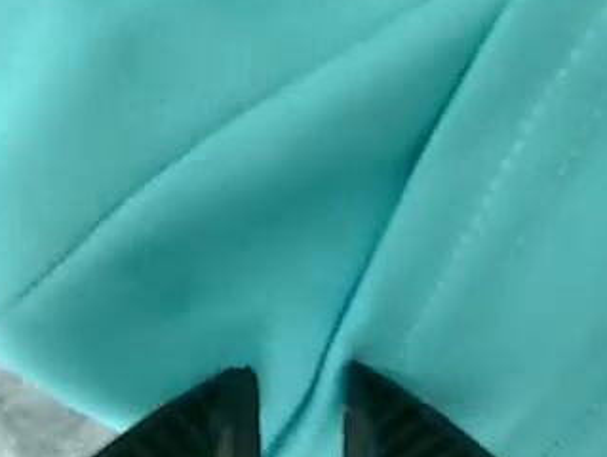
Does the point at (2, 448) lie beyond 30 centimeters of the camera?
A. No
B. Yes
A.

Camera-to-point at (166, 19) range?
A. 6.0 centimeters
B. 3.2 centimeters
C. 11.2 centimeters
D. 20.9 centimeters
C.

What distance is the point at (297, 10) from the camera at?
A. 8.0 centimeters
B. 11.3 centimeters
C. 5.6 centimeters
B.

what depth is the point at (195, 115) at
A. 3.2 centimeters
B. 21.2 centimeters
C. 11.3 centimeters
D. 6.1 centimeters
C.

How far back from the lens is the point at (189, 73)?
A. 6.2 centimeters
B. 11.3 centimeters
B.

